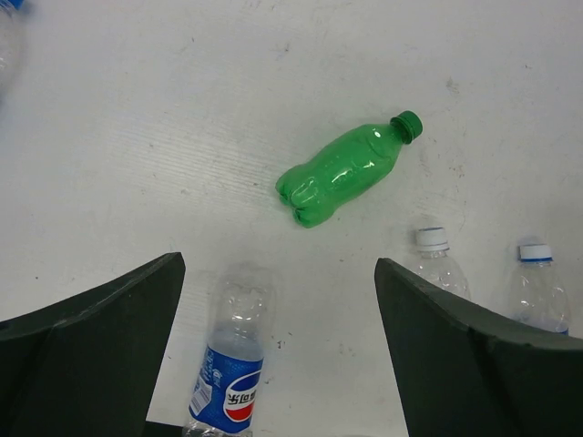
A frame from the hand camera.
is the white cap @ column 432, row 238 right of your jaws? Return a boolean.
true
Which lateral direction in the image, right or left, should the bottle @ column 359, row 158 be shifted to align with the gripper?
left
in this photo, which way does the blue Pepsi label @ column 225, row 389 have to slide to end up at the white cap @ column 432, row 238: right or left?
right
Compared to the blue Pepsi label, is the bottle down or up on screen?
up
